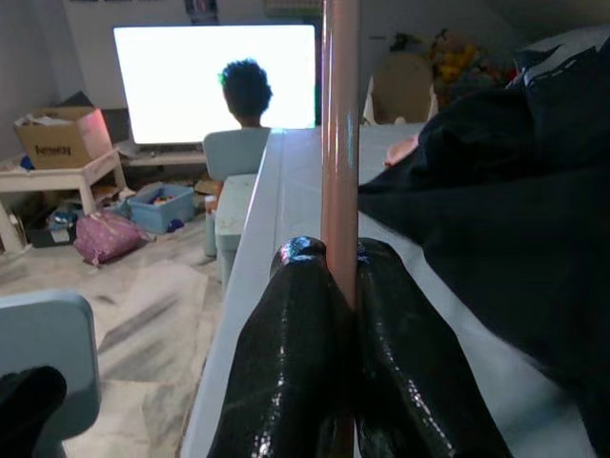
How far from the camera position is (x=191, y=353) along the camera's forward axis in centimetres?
124.3

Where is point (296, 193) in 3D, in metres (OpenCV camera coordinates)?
(-0.012, -0.037, 0.415)

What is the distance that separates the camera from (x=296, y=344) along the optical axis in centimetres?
5.9

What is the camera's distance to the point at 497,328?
0.20 meters

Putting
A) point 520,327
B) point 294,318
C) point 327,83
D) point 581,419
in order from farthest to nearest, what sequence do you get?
point 520,327 > point 581,419 > point 327,83 > point 294,318

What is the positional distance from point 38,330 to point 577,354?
1.541 ft

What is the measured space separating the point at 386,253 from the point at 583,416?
12.6 cm

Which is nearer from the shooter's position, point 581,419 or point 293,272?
point 293,272

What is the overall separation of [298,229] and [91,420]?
0.36 metres

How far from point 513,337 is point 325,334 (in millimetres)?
165

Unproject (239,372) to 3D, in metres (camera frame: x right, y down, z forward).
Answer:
(-0.011, 0.023, 0.061)

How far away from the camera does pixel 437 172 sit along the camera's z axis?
1.111 feet

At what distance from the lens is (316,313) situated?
0.06 meters

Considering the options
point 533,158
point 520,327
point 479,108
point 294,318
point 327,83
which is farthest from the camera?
point 479,108

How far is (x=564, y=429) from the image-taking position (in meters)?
0.14

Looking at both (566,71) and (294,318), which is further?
(566,71)

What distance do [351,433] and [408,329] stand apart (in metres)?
0.03

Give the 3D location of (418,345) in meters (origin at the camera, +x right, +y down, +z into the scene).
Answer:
(0.017, 0.018, 0.060)

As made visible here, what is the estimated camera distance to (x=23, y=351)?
403 mm

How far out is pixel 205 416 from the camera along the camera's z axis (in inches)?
6.12

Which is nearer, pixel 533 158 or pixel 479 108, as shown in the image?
pixel 533 158

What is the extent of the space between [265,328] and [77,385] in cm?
48.3

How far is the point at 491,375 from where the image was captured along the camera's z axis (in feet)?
0.55
